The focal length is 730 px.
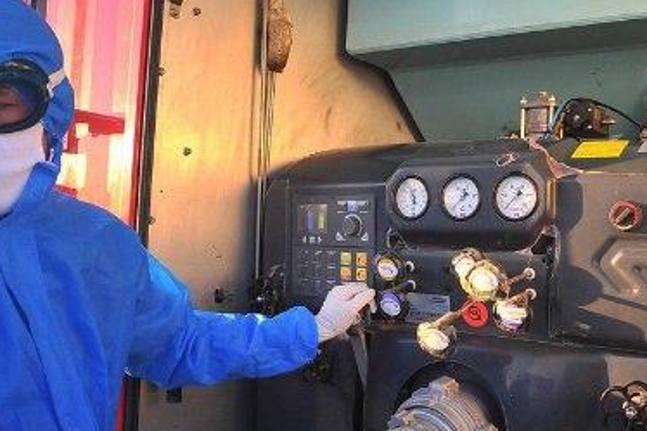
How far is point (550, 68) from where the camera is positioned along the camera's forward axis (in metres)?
2.11

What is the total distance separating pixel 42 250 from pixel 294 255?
785 millimetres

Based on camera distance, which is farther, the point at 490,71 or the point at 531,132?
the point at 490,71

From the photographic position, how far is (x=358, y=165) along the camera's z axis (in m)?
1.76

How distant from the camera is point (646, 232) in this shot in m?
1.31

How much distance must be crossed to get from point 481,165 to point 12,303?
0.91m

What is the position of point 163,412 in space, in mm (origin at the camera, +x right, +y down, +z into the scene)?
(-394, 485, 1772)

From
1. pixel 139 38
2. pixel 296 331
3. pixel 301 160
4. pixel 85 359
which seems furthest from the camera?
pixel 301 160

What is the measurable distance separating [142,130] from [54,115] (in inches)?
20.5

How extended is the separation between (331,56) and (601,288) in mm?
1215

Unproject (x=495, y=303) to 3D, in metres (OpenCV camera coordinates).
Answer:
(0.33, 0.17, 1.42)

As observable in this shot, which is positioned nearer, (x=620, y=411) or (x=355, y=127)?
(x=620, y=411)

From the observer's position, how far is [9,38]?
3.42 ft

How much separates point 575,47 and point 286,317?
1.17m

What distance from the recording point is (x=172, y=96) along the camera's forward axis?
1786 millimetres

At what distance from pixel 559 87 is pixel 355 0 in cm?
66

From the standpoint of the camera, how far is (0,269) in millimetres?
1044

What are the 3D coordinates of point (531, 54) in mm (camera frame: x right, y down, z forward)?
(600, -464, 2124)

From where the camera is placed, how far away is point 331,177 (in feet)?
5.86

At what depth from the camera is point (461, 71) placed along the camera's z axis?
226 cm

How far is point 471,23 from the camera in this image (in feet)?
6.61

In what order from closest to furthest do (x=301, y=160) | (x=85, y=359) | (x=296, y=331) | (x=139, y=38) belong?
(x=85, y=359) < (x=296, y=331) < (x=139, y=38) < (x=301, y=160)

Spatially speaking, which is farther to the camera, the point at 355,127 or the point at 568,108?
the point at 355,127
